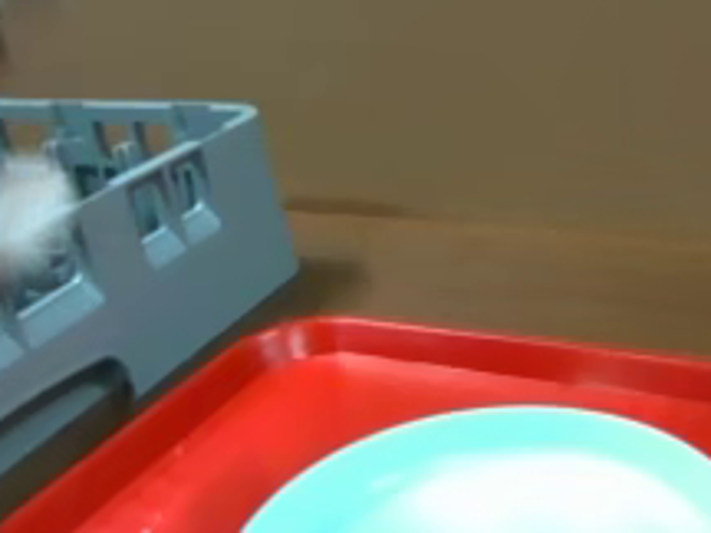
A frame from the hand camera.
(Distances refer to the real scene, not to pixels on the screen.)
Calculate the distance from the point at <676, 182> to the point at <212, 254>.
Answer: about 0.269 metres
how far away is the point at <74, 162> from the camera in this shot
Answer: about 0.720 metres
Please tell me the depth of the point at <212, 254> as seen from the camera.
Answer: about 0.593 metres
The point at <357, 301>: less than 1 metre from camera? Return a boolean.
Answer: true
